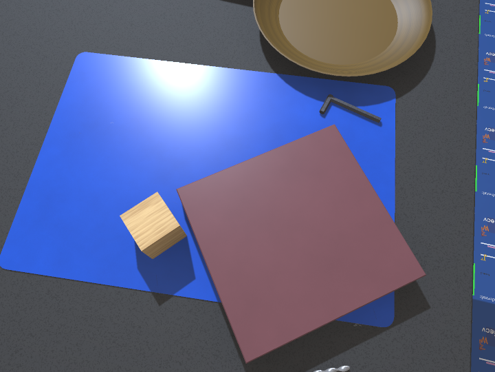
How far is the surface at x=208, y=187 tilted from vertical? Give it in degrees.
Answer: 90 degrees
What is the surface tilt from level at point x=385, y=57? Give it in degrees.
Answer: 28 degrees
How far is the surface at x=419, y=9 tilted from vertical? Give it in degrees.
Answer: 56 degrees
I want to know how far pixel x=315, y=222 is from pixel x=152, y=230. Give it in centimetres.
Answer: 13.9 centimeters
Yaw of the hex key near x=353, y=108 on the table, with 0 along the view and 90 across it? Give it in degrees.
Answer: 59 degrees
